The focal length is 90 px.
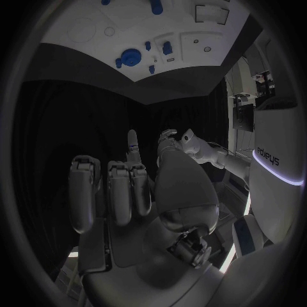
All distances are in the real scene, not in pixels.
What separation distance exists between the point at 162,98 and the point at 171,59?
0.478 m

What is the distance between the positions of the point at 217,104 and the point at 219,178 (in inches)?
40.12

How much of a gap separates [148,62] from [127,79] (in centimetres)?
13.6

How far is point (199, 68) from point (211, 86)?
243 millimetres

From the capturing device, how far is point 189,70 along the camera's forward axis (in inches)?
11.13

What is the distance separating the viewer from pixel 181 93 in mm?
577

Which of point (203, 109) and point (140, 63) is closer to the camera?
point (140, 63)

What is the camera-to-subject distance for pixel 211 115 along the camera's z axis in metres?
1.166

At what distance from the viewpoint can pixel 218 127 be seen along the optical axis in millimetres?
1122

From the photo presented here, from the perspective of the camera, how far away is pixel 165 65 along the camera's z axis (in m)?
0.248

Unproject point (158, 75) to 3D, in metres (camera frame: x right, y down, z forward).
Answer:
(0.031, -0.280, 0.324)

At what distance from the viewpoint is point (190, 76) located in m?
0.330

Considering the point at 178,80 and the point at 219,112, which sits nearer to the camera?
the point at 178,80

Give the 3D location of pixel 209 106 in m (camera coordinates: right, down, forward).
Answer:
(0.952, -0.608, 1.146)

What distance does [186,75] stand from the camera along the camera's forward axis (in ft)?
1.049

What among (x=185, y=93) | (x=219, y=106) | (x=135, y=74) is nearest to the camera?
(x=135, y=74)

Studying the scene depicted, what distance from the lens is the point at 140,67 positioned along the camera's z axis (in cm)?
25.6
